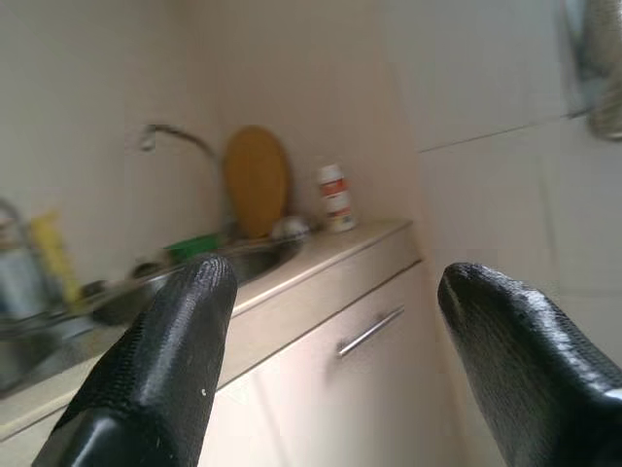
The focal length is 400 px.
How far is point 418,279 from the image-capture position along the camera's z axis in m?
0.706

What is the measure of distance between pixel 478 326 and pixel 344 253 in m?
0.515

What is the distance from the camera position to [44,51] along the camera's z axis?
0.843 m

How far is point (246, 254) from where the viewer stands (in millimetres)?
886

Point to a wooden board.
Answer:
[255,179]

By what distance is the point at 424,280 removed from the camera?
71.7 cm

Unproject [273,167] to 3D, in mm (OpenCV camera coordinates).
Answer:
(-94, -156, 945)

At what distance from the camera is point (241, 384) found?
1.546 ft

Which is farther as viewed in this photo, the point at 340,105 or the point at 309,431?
the point at 340,105

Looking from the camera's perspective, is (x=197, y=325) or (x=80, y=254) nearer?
(x=197, y=325)

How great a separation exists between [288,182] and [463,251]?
0.427 meters

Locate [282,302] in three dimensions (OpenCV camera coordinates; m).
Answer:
(-0.040, 0.089, 0.515)

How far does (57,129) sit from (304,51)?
1.832ft

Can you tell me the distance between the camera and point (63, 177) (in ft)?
2.809

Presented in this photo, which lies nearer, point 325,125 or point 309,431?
point 309,431

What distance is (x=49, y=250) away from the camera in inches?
31.88

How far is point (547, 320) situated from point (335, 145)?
80.4cm

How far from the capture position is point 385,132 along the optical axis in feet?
2.555

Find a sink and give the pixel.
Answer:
[260,261]
